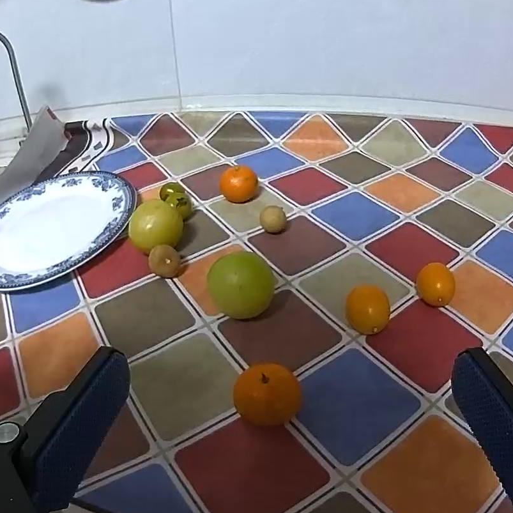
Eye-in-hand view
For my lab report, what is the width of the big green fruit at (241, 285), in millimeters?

around 48 mm

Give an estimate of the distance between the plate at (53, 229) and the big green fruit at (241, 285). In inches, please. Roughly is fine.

around 10 in

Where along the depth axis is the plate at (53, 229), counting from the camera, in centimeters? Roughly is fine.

around 39 cm

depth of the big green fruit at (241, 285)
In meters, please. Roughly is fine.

around 0.27 m

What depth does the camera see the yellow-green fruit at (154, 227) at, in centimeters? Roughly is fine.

around 33 cm

